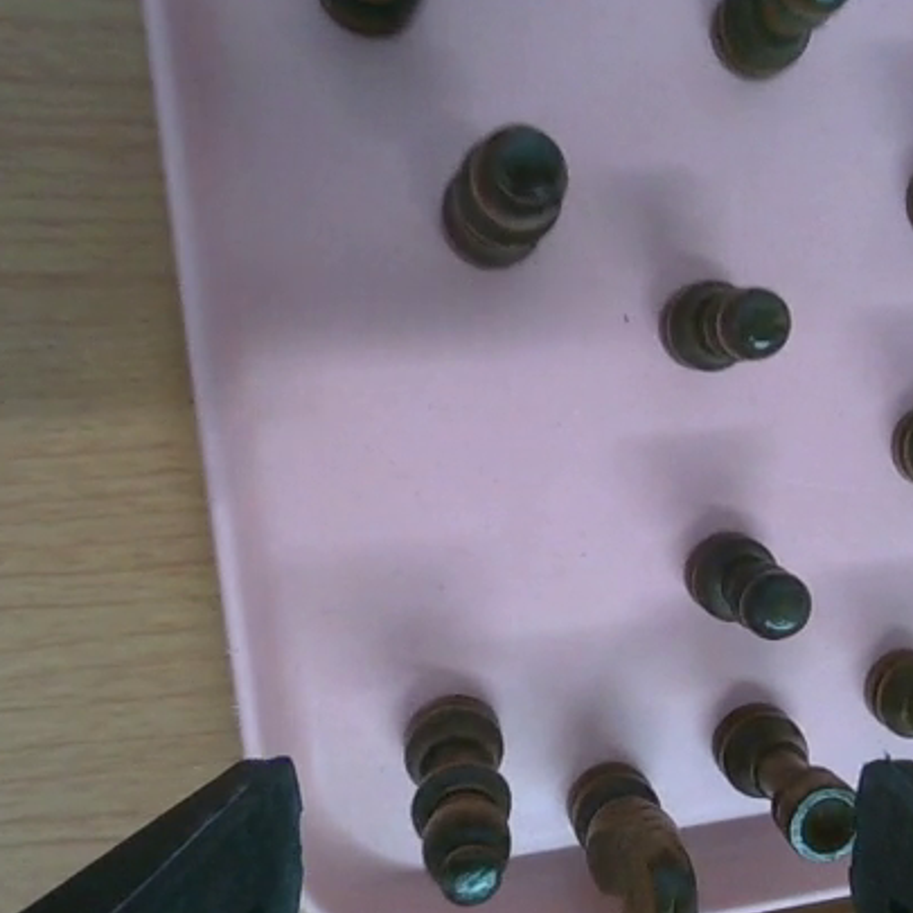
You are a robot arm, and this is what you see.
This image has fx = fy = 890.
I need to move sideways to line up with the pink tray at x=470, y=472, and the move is 19 millimeters left.
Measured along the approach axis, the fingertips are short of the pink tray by 66 millimeters.
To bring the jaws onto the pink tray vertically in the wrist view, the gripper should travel 12 millimeters up.
